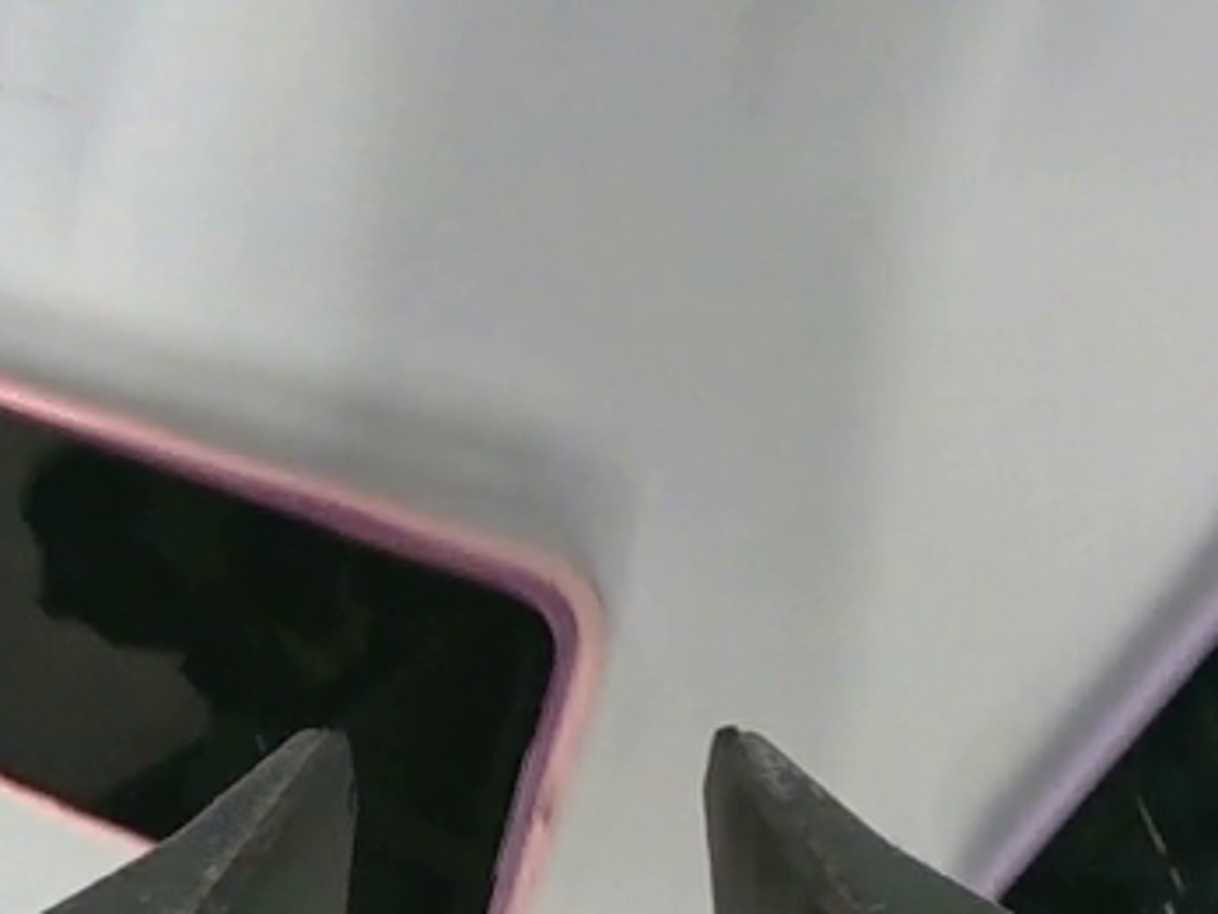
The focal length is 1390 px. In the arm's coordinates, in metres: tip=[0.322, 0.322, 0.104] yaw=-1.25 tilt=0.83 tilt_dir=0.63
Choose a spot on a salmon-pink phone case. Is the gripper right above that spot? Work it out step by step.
Salmon-pink phone case: at (439, 544)
Going straight down, the gripper lands at: (699, 620)
Offset right in the image ≈ -0.042 m
Offset up in the image ≈ 0.013 m
Image right, in the arm's axes = (cos(yaw), sin(yaw)) = (cos(-1.25), sin(-1.25)) = (0.315, -0.949)
Image up, in the arm's axes = (-sin(yaw), cos(yaw)) = (0.949, 0.315)
Move = offset right × image right + offset up × image up = -0.042 × (0.315, -0.949) + 0.013 × (0.949, 0.315) = (-0.001, 0.044) m
New position = tip + move = (0.322, 0.322) + (-0.001, 0.044) = (0.321, 0.366) m
Distance to move = √((-0.001)² + 0.044²) = 0.044 m
Lined up (within 0.02 m)? 0.044 ≥ 0.02, so no
